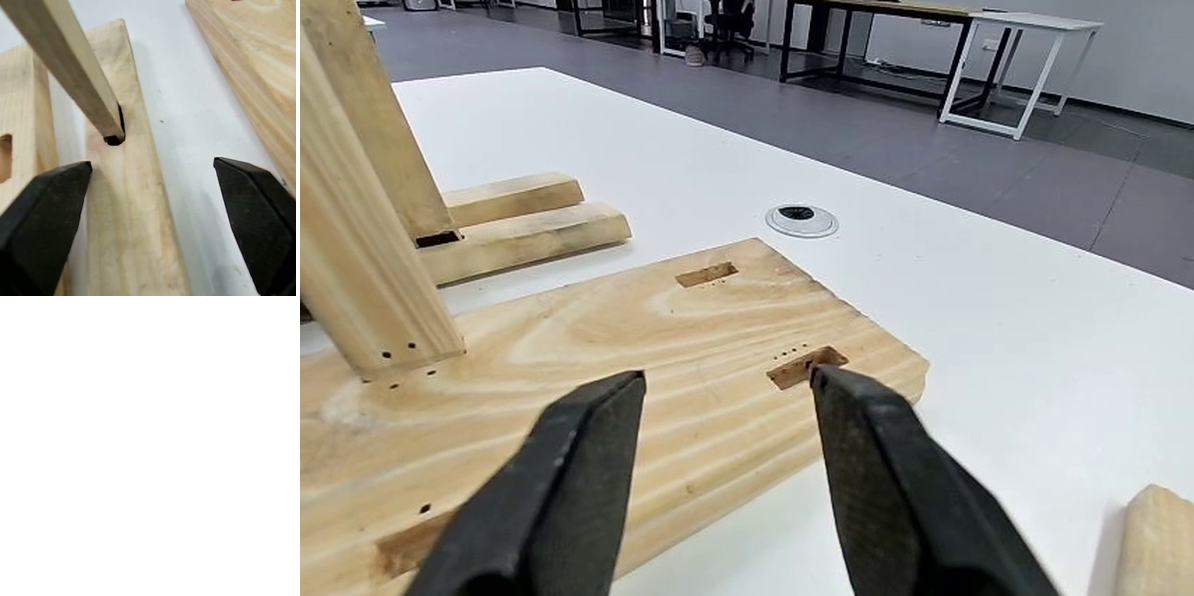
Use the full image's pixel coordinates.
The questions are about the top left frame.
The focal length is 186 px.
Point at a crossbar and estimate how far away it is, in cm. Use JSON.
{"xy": [62, 59], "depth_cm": 5.7}
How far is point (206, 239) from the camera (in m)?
0.097
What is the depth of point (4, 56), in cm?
16.4
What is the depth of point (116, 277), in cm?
7.9
